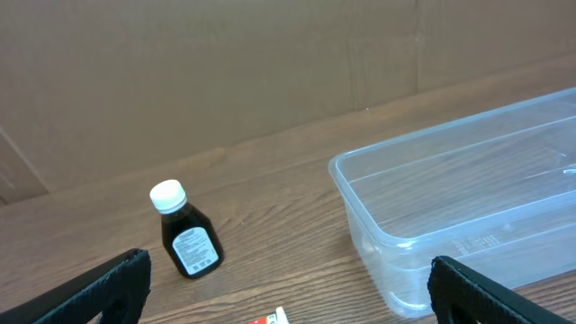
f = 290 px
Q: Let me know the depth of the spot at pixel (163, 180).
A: Around 540 millimeters.
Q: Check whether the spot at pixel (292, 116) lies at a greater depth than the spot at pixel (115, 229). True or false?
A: True.
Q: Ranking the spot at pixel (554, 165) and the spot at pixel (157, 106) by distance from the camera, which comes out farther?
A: The spot at pixel (157, 106).
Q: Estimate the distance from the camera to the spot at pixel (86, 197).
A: Around 548 millimeters.
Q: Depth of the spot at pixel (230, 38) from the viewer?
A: Around 519 millimeters.
